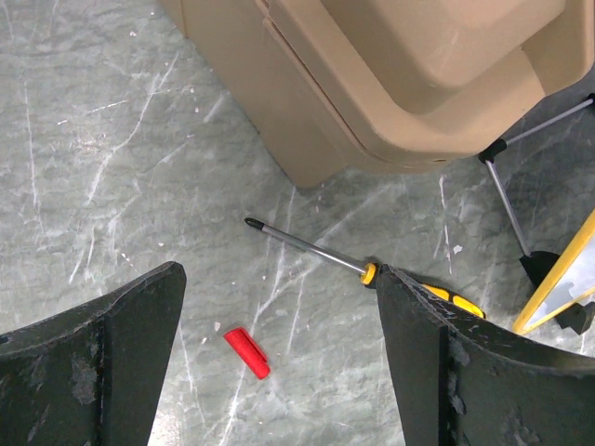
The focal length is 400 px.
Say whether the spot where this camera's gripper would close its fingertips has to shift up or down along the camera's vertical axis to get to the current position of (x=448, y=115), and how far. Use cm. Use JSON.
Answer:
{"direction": "up", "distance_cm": 5.4}

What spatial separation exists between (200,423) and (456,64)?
0.907 ft

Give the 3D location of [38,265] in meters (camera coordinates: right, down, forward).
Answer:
(-0.177, 0.029, 0.271)

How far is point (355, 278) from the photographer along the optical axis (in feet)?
1.039

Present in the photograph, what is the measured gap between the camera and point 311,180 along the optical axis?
0.277m

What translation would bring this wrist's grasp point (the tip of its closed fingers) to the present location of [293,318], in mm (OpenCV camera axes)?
(4, 54, 154)

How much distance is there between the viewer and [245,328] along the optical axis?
11.61 inches

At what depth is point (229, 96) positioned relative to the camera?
31.1 cm

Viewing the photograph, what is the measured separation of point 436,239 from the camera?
33.5 centimetres

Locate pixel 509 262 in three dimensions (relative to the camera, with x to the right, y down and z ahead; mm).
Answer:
(183, 34, 346)

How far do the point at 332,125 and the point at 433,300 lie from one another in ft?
0.239

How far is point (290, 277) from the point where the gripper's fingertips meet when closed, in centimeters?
15.8

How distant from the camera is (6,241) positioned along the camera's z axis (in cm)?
26.9

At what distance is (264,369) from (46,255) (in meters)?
0.171

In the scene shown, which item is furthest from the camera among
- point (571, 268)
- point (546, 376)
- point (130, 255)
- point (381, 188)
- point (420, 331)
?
point (381, 188)

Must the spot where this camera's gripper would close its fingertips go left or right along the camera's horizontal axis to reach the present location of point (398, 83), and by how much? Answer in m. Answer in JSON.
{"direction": "right", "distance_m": 0.037}

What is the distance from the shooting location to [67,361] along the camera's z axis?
7.3cm

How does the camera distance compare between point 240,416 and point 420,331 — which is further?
point 240,416

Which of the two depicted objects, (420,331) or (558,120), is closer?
(420,331)

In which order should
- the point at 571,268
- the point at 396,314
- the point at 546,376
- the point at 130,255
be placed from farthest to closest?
the point at 130,255 > the point at 571,268 > the point at 396,314 > the point at 546,376

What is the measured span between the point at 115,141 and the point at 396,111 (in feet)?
0.761

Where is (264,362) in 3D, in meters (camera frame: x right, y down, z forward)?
(-0.024, 0.101, 0.289)

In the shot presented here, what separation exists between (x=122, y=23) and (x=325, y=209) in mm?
209

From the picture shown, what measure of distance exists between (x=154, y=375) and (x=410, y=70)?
116mm

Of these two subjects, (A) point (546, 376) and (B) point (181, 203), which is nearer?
(A) point (546, 376)

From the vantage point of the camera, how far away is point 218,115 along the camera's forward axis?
0.308 m

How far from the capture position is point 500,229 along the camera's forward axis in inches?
13.71
